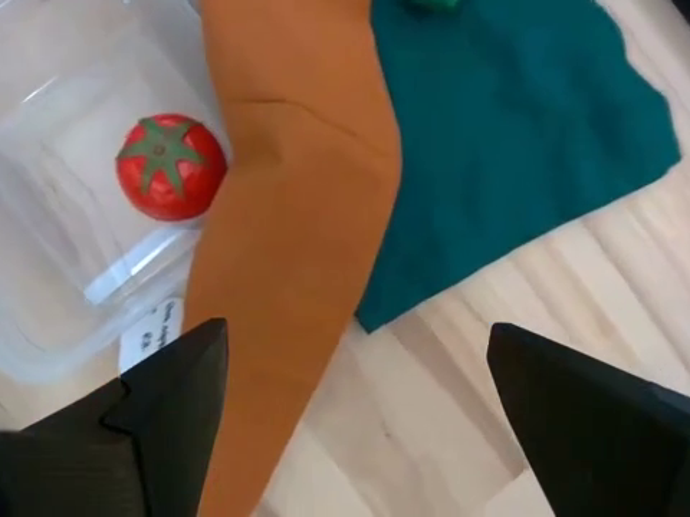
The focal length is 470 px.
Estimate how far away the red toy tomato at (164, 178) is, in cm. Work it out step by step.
Real size ≈ 5.3 cm
Endpoints: (146, 214), (194, 119)
Apparent size = √((194 − 146)² + (214 − 119)²) = 106 px
Depth = focal length × real size ÷ apparent size = 470 × 5.3 ÷ 106 = 23.5 cm
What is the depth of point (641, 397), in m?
0.070
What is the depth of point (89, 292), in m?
0.270
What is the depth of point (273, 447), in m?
0.238
